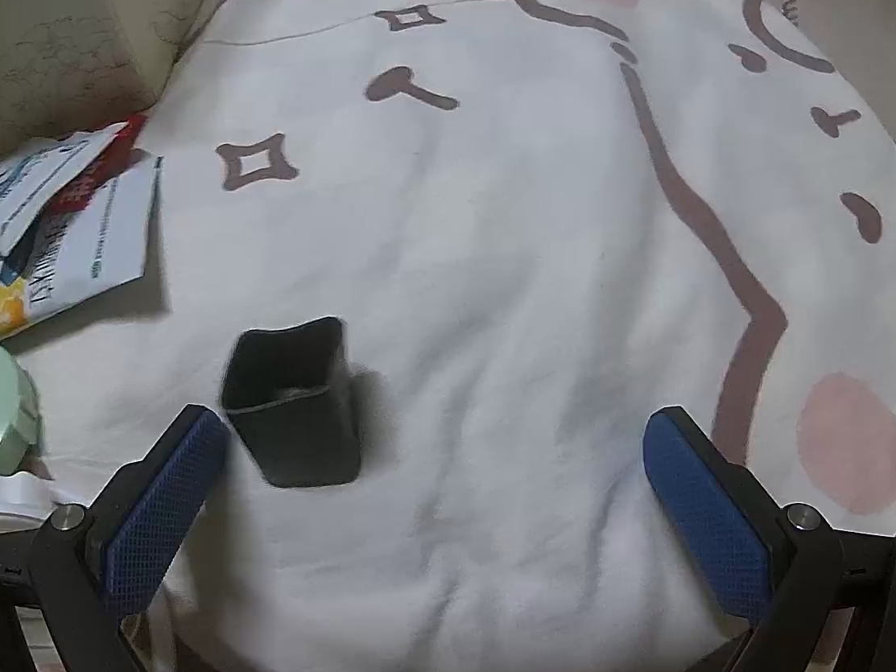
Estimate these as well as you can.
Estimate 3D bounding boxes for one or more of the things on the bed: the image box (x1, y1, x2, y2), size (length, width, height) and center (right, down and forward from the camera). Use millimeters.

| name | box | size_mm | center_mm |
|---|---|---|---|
| black square cup | [220, 317, 361, 488] | [32, 28, 27] | [-32, 15, 101] |

